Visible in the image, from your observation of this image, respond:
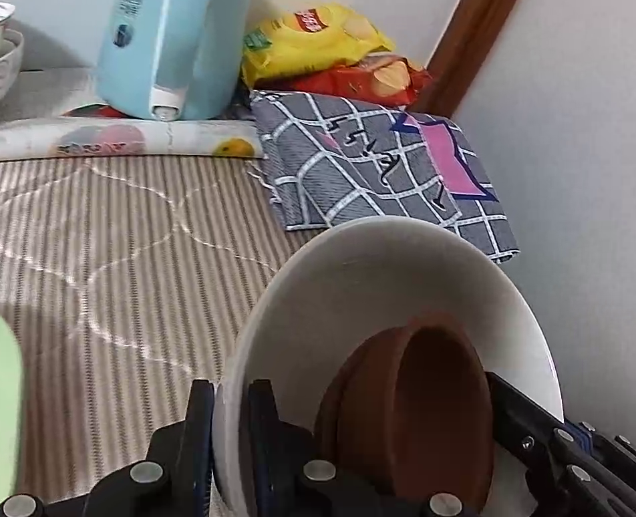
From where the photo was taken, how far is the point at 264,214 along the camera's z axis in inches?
13.45

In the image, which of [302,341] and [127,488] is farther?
[302,341]

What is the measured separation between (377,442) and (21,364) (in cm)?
16.6

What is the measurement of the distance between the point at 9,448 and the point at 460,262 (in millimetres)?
224

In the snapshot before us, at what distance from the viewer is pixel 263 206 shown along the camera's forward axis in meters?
0.347

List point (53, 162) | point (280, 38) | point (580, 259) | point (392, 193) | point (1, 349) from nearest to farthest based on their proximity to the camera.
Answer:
1. point (1, 349)
2. point (53, 162)
3. point (392, 193)
4. point (280, 38)
5. point (580, 259)

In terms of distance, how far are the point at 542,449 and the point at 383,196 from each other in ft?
0.896

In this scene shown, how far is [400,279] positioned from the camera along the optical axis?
14.1cm

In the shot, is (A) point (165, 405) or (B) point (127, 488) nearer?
(B) point (127, 488)

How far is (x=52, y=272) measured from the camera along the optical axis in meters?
0.232

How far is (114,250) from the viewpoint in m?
0.261

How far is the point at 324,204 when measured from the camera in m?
0.309

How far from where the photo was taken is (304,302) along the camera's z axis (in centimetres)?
12.5

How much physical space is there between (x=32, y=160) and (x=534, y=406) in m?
0.375

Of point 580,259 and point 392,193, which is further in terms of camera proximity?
point 580,259

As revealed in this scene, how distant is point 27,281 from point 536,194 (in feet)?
1.932

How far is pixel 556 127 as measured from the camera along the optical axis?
47.1 cm

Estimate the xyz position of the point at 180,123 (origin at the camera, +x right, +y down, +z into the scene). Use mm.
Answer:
(-115, -120, 330)

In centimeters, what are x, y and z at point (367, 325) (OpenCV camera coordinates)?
(1.8, 2.3, 14.4)

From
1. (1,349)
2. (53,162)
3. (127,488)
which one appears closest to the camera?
(127,488)

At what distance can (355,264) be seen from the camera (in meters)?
0.131

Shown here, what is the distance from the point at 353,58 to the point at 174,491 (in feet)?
1.477

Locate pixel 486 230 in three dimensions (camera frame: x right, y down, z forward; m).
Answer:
(0.180, -0.032, 0.411)
